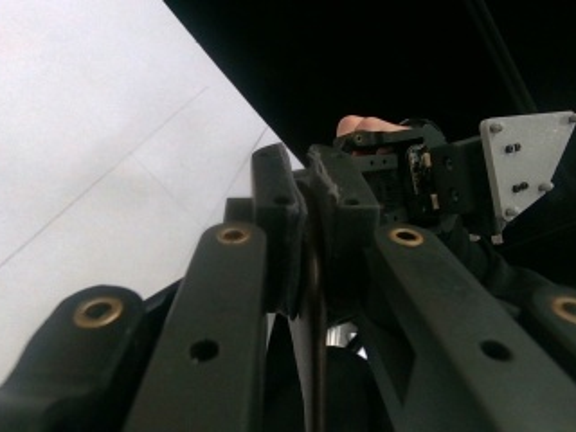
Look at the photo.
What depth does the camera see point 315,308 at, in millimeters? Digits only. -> 90
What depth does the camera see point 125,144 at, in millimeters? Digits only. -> 324
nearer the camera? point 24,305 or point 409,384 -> point 409,384
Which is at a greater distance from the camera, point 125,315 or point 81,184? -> point 81,184
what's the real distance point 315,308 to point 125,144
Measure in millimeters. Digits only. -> 286
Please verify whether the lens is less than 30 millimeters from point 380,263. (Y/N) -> N
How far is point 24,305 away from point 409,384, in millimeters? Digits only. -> 220
